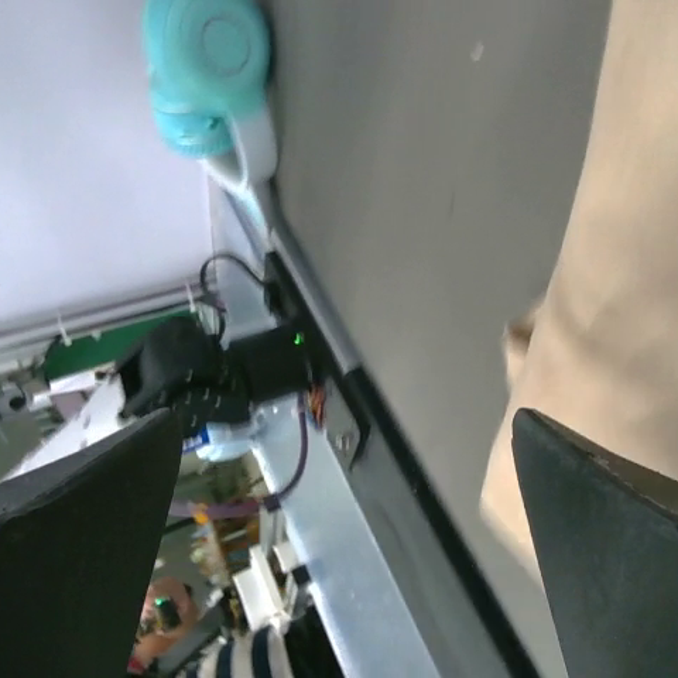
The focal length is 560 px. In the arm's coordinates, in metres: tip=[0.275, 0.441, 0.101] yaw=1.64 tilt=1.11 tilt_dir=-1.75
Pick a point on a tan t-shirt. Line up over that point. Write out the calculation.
Tan t-shirt: at (668, 353)
Where the gripper would land: (536, 350)
Offset right in the image ≈ 0.036 m
Offset up in the image ≈ 0.024 m
Image right, in the arm's axes = (cos(yaw), sin(yaw)) = (cos(1.64), sin(1.64)) = (-0.069, 0.998)
Image up, in the arm's axes = (-sin(yaw), cos(yaw)) = (-0.998, -0.069)
Move = offset right · image right + offset up · image up = 0.036 · (-0.069, 0.998) + 0.024 · (-0.998, -0.069) = (-0.026, 0.034) m
Goal = tip + move = (0.275, 0.441) + (-0.026, 0.034) = (0.249, 0.475) m
Length of the move = √((-0.026)² + 0.034²) = 0.043 m
Lined up to begin with (within 0.02 m)? 0.043 ≥ 0.02, so no
